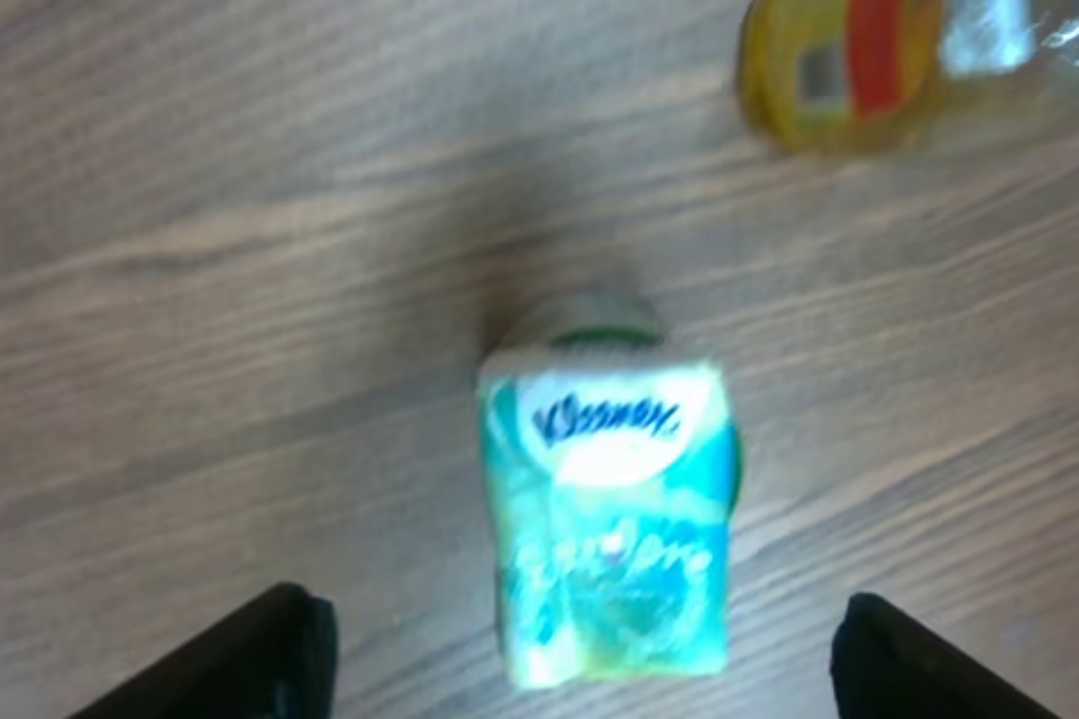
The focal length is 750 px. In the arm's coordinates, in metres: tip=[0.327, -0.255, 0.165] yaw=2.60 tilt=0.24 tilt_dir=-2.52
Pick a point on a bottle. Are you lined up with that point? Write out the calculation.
Bottle: at (928, 51)
Going straight down, the gripper lands at: (545, 461)
Offset right in the picture ≈ 0.072 m
Offset up in the picture ≈ 0.081 m
Picture right, in the arm's axes = (cos(yaw), sin(yaw)) = (cos(2.60), sin(2.60)) = (-0.857, 0.516)
Picture up, in the arm's axes = (-sin(yaw), cos(yaw)) = (-0.516, -0.857)
Move = offset right · picture right + offset up · picture up = 0.072 · (-0.857, 0.516) + 0.081 · (-0.516, -0.857) = (-0.103, -0.032) m
Goal = tip + move = (0.327, -0.255) + (-0.103, -0.032) = (0.224, -0.287) m
Distance to move = √((-0.103)² + (-0.032)²) = 0.108 m
Lined up (within 0.02 m)? 0.108 ≥ 0.02, so no
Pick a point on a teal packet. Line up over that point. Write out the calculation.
Teal packet: at (612, 454)
Going straight down, the gripper lands at: (545, 461)
Offset right in the picture ≈ 0.014 m
Offset up in the picture ≈ 0.002 m
Picture right, in the arm's axes = (cos(yaw), sin(yaw)) = (cos(2.60), sin(2.60)) = (-0.857, 0.516)
Picture up, in the arm's axes = (-sin(yaw), cos(yaw)) = (-0.516, -0.857)
Move = offset right · picture right + offset up · picture up = 0.014 · (-0.857, 0.516) + 0.002 · (-0.516, -0.857) = (-0.013, 0.006) m
Goal = tip + move = (0.327, -0.255) + (-0.013, 0.006) = (0.314, -0.249) m
Distance to move = √((-0.013)² + 0.006²) = 0.014 m
Already lined up (within 0.02 m)? 0.014 < 0.02, so yes
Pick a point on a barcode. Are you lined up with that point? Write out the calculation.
Barcode: at (821, 62)
Going straight down, the gripper lands at: (545, 461)
Offset right in the picture ≈ 0.070 m
Offset up in the picture ≈ 0.085 m
Picture right, in the arm's axes = (cos(yaw), sin(yaw)) = (cos(2.60), sin(2.60)) = (-0.857, 0.516)
Picture up, in the arm's axes = (-sin(yaw), cos(yaw)) = (-0.516, -0.857)
Move = offset right · picture right + offset up · picture up = 0.070 · (-0.857, 0.516) + 0.085 · (-0.516, -0.857) = (-0.104, -0.037) m
Goal = tip + move = (0.327, -0.255) + (-0.104, -0.037) = (0.223, -0.292) m
Distance to move = √((-0.104)² + (-0.037)²) = 0.110 m
Lined up (within 0.02 m)? 0.110 ≥ 0.02, so no
